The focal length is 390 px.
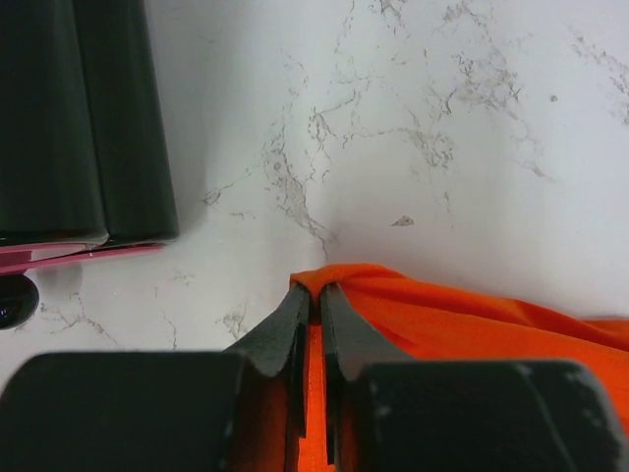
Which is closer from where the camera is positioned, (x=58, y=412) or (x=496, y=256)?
(x=58, y=412)

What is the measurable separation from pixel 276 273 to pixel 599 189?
0.179 metres

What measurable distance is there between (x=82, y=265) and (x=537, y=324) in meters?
0.262

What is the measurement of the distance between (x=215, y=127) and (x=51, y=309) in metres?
0.151

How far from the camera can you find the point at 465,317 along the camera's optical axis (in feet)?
0.641

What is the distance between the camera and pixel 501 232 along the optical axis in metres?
0.207

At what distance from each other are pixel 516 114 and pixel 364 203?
0.095 m

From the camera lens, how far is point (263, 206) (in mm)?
221

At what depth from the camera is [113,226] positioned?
168 mm

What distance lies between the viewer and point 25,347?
0.237m

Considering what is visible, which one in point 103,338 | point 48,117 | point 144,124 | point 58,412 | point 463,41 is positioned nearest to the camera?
point 58,412

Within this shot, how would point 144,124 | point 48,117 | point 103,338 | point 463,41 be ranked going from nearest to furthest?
point 48,117 < point 144,124 < point 463,41 < point 103,338

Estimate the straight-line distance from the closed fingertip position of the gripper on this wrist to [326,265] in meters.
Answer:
0.068

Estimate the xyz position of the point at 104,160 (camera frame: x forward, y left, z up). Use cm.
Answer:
(16.9, 9.5, 3.4)

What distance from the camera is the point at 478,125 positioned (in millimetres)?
209

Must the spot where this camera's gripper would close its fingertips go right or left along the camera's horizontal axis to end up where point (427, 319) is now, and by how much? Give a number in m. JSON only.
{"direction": "right", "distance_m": 0.056}

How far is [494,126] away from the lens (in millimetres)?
208

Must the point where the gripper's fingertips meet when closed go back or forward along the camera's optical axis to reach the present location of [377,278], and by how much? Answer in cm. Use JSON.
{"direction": "forward", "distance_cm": 4.5}

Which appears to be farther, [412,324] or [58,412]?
[412,324]

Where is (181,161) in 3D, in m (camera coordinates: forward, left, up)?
(0.227, 0.082, 0.045)

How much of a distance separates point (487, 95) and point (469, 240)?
80 mm

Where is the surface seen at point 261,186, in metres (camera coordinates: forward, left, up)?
(0.222, 0.033, 0.030)

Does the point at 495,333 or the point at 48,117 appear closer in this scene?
the point at 48,117

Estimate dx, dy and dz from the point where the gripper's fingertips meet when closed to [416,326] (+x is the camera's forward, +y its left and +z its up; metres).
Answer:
(0.047, -0.051, -0.027)

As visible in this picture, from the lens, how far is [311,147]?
0.219 metres

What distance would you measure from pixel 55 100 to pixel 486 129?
19.8cm

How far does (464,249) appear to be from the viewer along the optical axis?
0.209 metres
